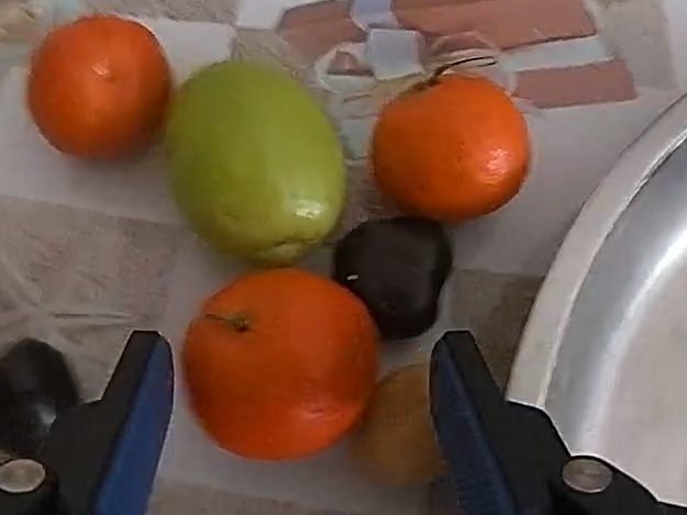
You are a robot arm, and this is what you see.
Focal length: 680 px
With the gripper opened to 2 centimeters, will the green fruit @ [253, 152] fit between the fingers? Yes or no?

no

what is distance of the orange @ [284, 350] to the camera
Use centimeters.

I'd say 11.8 centimeters.

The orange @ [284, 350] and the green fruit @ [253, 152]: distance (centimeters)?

Around 4.1 centimeters, point to point.

